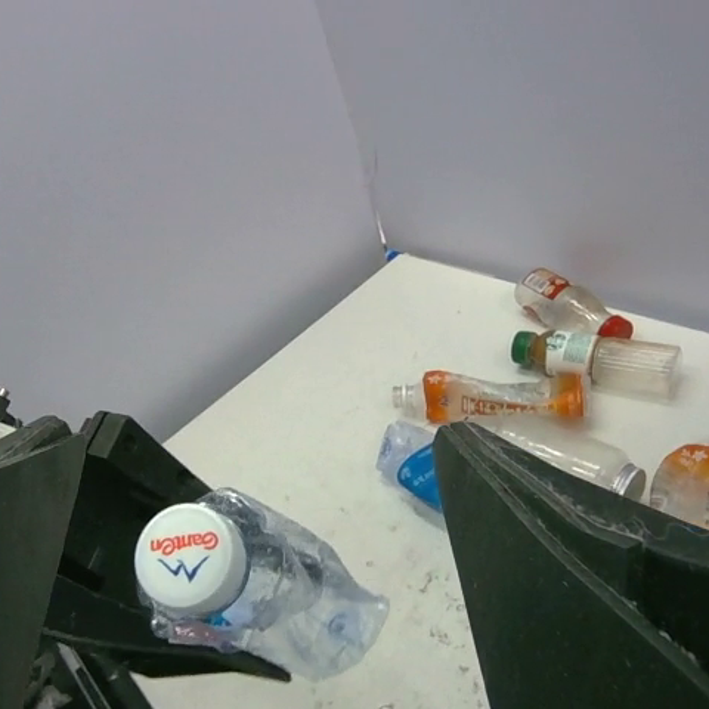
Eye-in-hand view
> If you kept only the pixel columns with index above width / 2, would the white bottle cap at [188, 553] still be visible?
no
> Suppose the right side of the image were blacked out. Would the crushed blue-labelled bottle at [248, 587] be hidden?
no
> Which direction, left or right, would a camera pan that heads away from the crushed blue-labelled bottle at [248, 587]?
right
